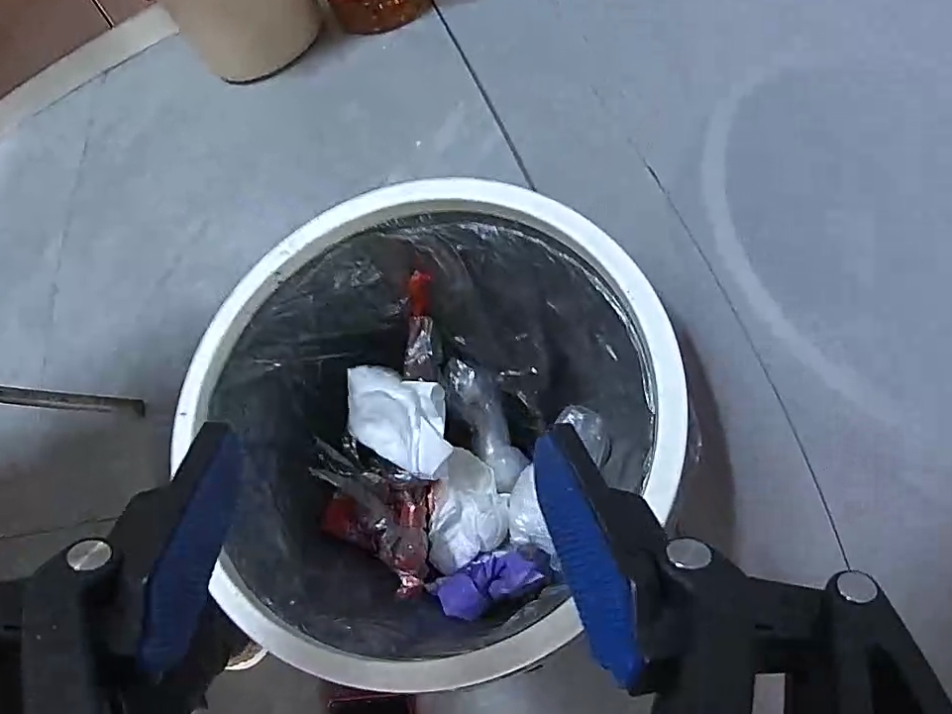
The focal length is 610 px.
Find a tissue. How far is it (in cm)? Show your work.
Position in the image: (398, 419)
Opposite edges: (348, 406), (443, 435)
Apparent span = sqrt((443 - 348)**2 + (435 - 406)**2) = 99 px
Physical span ~ 6.3 cm
Distance = focal length * physical span / apparent span = 610 * 6.3 / 99 = 38.8 cm
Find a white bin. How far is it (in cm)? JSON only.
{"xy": [239, 328], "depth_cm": 33.2}
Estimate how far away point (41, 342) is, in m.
0.787
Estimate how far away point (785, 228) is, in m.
0.147
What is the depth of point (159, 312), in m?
0.737
